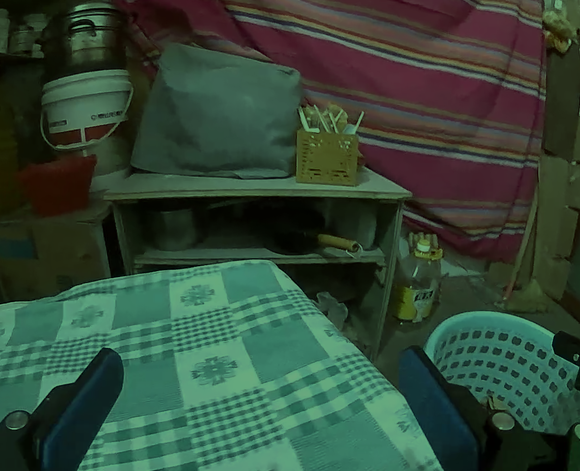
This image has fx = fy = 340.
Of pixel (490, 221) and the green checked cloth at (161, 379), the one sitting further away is pixel (490, 221).
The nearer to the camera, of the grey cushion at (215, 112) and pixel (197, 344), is pixel (197, 344).
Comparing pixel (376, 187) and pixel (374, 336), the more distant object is pixel (374, 336).
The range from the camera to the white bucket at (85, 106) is 79.1 cm.
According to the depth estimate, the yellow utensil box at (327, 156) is 81.6 cm from the camera.
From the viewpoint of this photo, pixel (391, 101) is 108.3 cm away.
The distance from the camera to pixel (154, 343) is 35.8 cm.
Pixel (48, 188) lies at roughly 66.3 cm from the camera.
